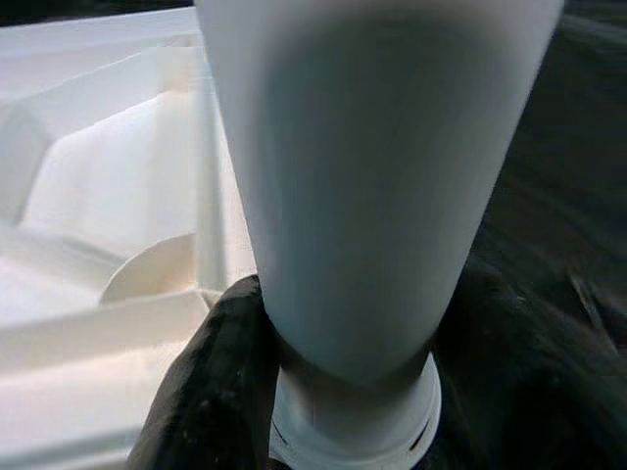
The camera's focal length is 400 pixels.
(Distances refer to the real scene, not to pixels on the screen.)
the point at 363,244 ↔ the point at 493,276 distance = 3.2 cm
camera range gap the point at 89,172 over the point at 363,244 = 15.0 cm
estimated depth of the point at 434,307 = 6.4 cm
range to the point at 306,370 = 7.2 cm
